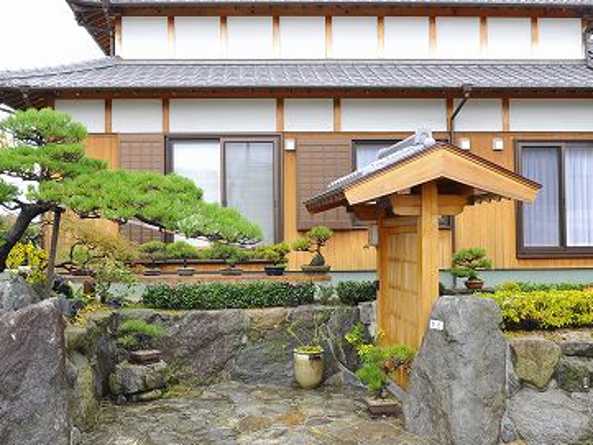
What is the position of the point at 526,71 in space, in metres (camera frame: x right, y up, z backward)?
(4.58, 3.03, -11.58)

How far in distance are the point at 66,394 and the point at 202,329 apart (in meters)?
2.97

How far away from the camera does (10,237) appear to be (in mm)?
6131

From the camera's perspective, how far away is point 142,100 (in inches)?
397

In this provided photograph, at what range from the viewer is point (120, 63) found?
36.8 ft

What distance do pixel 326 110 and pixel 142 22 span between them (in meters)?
4.43

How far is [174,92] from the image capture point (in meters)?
9.84

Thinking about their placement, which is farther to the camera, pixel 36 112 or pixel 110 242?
pixel 110 242

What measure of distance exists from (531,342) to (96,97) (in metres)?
8.02

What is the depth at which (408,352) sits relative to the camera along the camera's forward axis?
21.2ft

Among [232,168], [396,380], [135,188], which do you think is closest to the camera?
[135,188]

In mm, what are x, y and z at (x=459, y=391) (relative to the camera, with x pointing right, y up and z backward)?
(1521, -1595, -5417)

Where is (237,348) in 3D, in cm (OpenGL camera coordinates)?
(-87, -184, -813)

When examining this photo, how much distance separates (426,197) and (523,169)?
19.0 ft

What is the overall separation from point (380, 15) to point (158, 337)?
8.29 meters

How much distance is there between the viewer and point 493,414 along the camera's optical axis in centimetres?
542

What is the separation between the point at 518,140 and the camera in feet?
35.9

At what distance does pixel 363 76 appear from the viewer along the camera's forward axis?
1075cm

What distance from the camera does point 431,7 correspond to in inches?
477

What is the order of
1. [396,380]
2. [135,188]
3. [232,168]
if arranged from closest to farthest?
[135,188] < [396,380] < [232,168]

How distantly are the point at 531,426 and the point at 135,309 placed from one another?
5.33 metres

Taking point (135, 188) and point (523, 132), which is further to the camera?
point (523, 132)

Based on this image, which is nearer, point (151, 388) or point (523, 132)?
point (151, 388)
